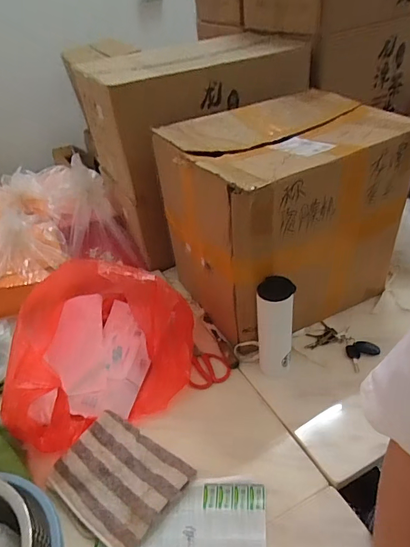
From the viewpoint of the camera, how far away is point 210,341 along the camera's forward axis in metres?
0.926

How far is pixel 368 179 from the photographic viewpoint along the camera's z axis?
0.786 m

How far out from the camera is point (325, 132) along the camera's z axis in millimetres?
876

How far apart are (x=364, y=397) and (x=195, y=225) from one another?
1.884 feet

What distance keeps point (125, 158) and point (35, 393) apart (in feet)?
2.048

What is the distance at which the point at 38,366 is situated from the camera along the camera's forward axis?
2.172ft

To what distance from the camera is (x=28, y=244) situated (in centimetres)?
113.7

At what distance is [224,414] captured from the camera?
751mm

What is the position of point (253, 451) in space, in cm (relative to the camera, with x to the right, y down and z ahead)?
(9.0, 32.9, 67.4)

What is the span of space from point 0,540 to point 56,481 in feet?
0.583

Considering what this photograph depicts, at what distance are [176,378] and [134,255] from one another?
501mm

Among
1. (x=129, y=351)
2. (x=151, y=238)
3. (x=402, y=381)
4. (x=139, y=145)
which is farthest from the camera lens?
(x=151, y=238)

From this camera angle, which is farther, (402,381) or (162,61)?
(162,61)

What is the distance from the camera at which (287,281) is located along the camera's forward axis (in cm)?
73.4

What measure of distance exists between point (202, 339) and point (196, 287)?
0.459 feet

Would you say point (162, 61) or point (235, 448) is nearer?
point (235, 448)

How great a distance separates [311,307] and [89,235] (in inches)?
27.44

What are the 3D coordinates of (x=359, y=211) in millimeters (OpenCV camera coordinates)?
(311, -115, 814)

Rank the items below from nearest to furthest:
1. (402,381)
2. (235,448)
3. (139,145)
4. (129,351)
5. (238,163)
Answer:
(402,381), (235,448), (238,163), (129,351), (139,145)

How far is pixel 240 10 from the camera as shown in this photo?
4.664ft

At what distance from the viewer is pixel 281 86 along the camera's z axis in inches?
46.81

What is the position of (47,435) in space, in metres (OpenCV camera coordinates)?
(-0.287, 0.298, 0.690)

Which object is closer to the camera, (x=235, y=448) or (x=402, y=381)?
(x=402, y=381)
